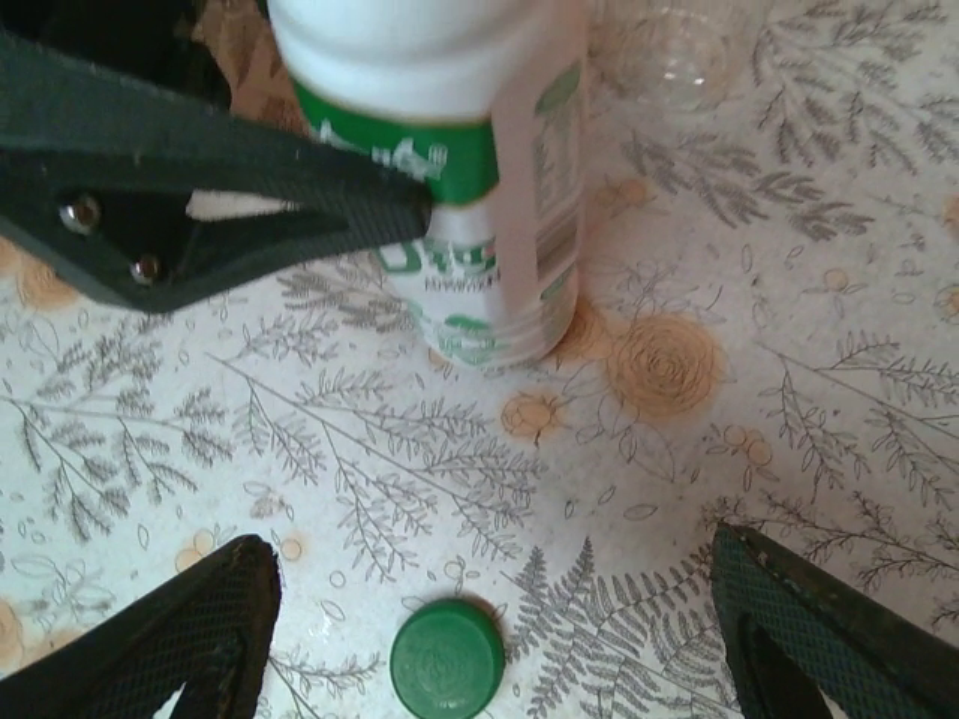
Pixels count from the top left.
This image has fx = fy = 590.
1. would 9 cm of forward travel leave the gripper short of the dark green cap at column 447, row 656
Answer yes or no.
no
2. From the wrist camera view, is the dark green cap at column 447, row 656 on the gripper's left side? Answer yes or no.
yes
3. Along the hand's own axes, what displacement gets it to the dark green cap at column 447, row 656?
1.5 cm left, 11.4 cm down, 6.6 cm forward
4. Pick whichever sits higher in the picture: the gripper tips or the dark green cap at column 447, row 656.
the gripper tips
